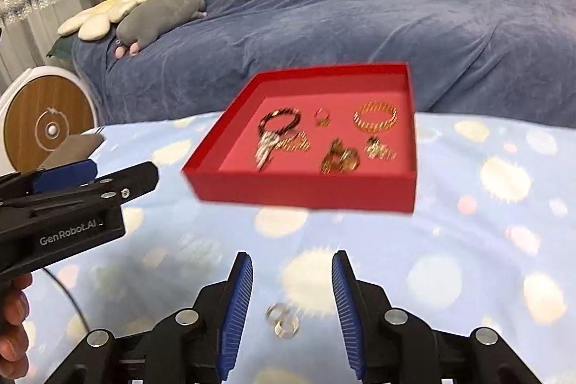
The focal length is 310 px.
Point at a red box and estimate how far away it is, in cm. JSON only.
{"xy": [222, 172], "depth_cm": 29.8}
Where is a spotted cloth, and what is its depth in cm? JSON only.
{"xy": [548, 237], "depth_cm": 20.7}
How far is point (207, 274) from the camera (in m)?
0.27
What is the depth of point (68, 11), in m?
1.13
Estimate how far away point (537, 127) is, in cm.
31.0
